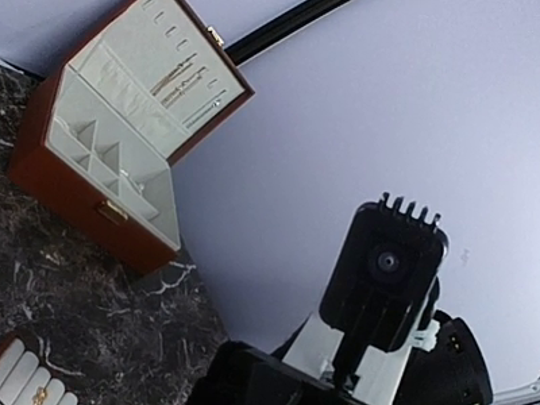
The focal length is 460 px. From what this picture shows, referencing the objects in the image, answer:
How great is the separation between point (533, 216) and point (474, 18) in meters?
0.362

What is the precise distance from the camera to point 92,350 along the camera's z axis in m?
0.409

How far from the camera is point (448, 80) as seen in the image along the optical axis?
0.741 m

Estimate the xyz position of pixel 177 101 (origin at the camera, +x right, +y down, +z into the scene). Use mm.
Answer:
(-132, -147, 653)

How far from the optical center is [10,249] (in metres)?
0.376

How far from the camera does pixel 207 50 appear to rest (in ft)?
2.048

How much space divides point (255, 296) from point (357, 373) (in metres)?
0.625

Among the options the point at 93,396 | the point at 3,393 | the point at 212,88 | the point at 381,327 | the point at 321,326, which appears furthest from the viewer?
the point at 212,88

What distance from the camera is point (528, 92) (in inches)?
27.66

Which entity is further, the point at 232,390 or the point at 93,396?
the point at 93,396

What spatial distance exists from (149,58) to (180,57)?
44 mm

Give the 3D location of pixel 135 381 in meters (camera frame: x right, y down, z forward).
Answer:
(-0.139, 0.184, 0.442)

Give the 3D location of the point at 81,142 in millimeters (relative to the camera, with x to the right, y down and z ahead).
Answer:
(-245, -82, 571)

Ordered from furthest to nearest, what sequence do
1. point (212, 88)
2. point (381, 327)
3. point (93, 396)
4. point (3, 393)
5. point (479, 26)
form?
point (479, 26) → point (212, 88) → point (93, 396) → point (3, 393) → point (381, 327)

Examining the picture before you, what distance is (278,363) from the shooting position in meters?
0.174

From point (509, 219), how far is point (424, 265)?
2.093ft

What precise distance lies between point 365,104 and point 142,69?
14.88 inches

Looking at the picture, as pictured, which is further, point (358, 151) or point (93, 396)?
point (358, 151)

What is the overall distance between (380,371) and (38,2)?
547 millimetres

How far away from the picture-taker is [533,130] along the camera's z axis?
0.695 meters

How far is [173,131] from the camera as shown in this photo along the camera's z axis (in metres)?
0.675

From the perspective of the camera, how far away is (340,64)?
2.604ft

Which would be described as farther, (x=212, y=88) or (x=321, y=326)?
(x=212, y=88)
